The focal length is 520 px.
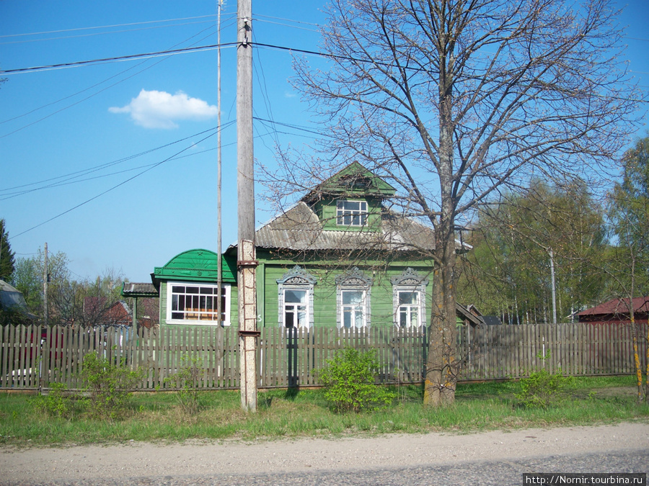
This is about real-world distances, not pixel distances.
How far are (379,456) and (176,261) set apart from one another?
12.0 m

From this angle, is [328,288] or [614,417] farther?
[328,288]

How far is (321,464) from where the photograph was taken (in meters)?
5.89

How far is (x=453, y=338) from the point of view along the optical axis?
9305mm

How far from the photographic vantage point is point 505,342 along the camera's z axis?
569 inches

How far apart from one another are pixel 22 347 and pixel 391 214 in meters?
8.93

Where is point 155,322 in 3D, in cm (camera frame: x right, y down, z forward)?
(-1341, 629, 4100)

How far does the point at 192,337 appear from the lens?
41.5 ft

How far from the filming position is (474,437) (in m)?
7.26

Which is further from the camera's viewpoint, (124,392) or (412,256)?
(412,256)

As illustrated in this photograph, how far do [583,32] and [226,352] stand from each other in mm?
9924

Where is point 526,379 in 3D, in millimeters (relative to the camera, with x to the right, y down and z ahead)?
(3676, 2490, 9398)

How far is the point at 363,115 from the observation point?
9.38m

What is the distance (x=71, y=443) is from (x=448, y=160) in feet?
24.5

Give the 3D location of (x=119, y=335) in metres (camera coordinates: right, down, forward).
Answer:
(-4.86, 2.20, 12.24)

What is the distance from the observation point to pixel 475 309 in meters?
35.2

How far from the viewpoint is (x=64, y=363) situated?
38.3ft

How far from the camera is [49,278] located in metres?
39.7

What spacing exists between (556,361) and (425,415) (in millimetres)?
8192

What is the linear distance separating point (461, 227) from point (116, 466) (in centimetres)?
665

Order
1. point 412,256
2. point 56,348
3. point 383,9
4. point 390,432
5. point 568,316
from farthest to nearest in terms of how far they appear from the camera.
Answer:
point 568,316, point 412,256, point 56,348, point 383,9, point 390,432

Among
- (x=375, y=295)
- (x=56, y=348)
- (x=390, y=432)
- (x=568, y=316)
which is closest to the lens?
(x=390, y=432)
